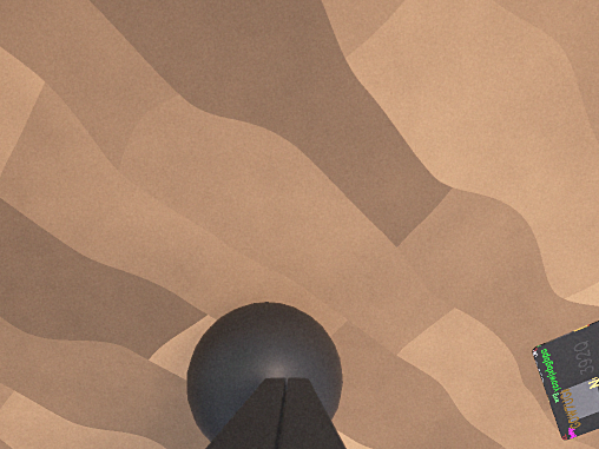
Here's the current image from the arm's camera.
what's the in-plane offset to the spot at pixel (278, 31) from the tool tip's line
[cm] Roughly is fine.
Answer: left: 0, up: 10
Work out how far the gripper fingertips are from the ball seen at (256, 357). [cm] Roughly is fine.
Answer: 2
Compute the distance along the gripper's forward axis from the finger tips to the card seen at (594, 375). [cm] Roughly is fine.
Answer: 8
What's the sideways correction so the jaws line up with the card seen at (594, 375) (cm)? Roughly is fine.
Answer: right: 17
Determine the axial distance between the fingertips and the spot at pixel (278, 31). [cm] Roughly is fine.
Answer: 7
